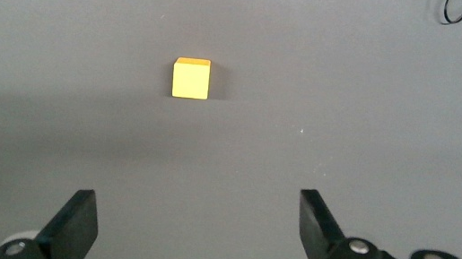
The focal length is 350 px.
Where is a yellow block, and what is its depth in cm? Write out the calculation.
Pixel: (190, 82)
Edges: (189, 98), (192, 59)
Span in pixels = sqrt((192 - 189)^2 + (98 - 59)^2) = 39 px
True span ≈ 5.7 cm
Distance = focal length * true span / span in pixels = 350 * 5.7 / 39 = 51.2 cm
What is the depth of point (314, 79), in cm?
54.9
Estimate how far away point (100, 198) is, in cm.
59.4
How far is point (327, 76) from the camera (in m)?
0.548
